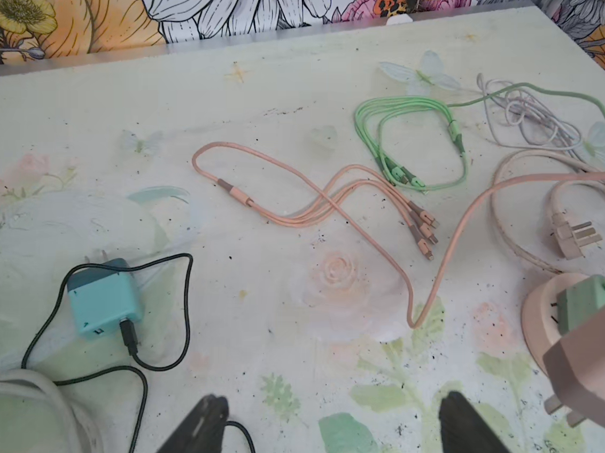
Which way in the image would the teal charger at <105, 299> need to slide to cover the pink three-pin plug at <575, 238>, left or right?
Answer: right
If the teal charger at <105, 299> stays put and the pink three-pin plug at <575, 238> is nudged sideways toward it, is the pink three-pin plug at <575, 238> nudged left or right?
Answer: left
